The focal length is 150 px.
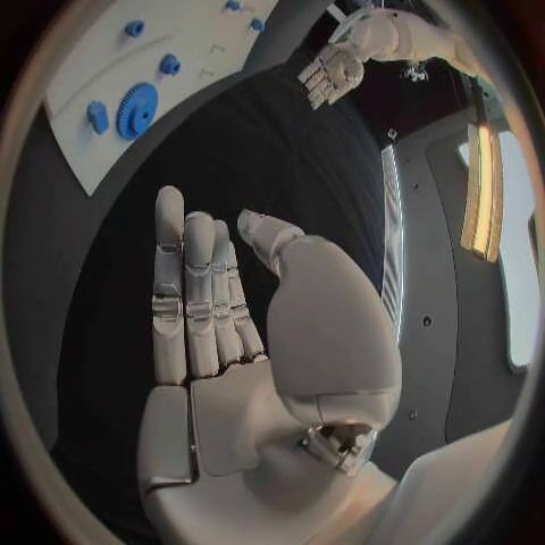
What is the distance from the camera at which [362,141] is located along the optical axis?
1.31m

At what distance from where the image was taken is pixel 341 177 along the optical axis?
3.358 feet

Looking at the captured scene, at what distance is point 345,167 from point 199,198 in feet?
3.77

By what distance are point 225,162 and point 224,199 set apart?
152 millimetres

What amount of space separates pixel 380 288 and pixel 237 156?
5.042 ft

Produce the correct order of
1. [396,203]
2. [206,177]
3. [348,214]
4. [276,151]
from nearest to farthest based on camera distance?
[206,177]
[276,151]
[348,214]
[396,203]

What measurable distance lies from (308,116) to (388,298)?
4.822 feet

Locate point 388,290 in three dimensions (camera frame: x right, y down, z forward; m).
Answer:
(1.199, 0.146, 1.244)

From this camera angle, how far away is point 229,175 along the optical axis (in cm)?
63.1

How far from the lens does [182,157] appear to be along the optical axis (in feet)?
1.57

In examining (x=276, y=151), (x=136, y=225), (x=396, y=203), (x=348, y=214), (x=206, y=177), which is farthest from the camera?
(x=396, y=203)

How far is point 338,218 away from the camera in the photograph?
98.2cm

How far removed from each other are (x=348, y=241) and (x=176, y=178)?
107.7cm

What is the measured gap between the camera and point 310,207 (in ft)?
2.80

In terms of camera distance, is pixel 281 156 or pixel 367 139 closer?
pixel 281 156

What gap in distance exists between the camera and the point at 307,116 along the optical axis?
88.5cm

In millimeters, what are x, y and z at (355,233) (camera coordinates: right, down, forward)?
(694, -242, 1084)

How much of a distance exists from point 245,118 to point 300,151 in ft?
1.20

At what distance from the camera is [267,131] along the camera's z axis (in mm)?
727

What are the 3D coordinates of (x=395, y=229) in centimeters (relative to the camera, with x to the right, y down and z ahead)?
(142.4, -37.3, 134.0)

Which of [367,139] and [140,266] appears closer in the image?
[140,266]

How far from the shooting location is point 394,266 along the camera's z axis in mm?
1267

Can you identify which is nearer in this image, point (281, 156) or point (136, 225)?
point (136, 225)
